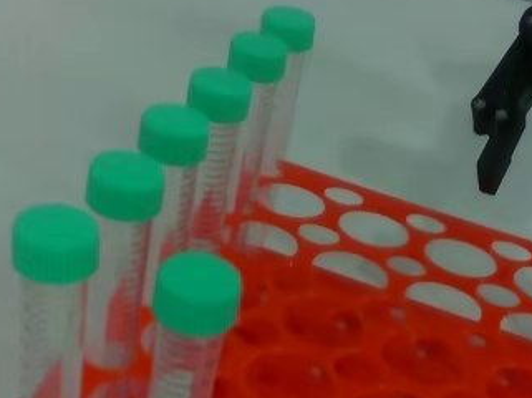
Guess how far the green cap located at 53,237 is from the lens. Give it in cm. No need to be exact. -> 24 cm
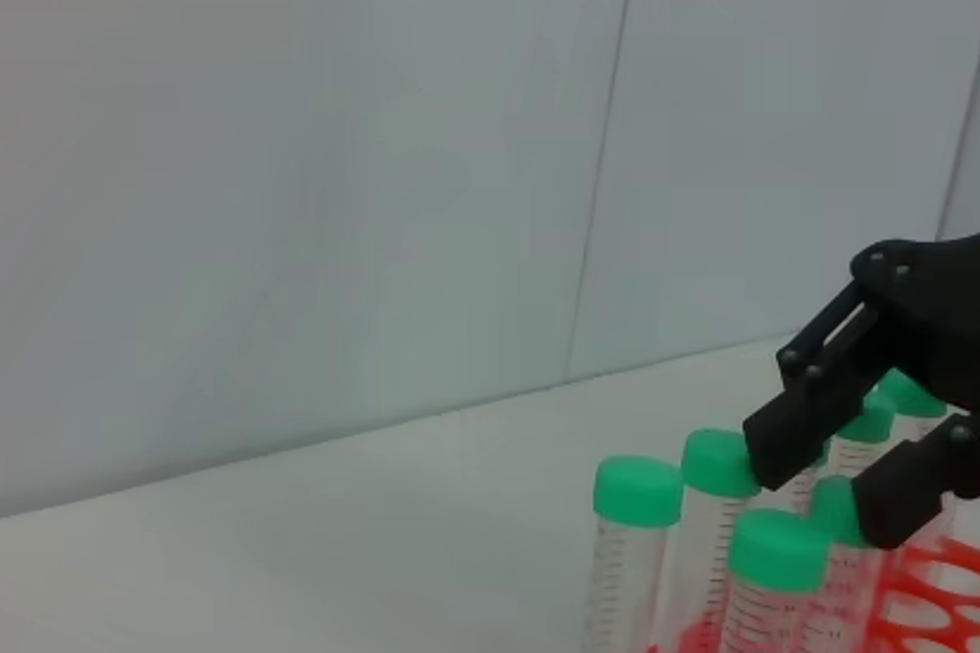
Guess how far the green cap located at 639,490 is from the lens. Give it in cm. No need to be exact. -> 34 cm
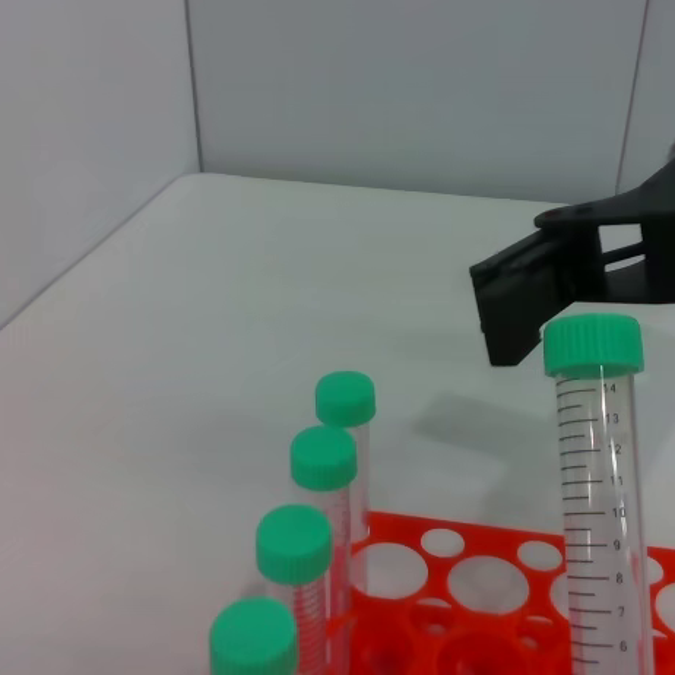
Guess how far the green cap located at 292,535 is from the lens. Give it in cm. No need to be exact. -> 24 cm
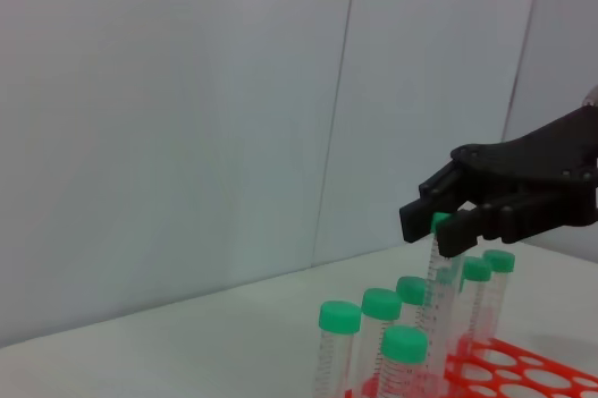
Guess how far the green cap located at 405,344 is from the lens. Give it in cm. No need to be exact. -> 32 cm
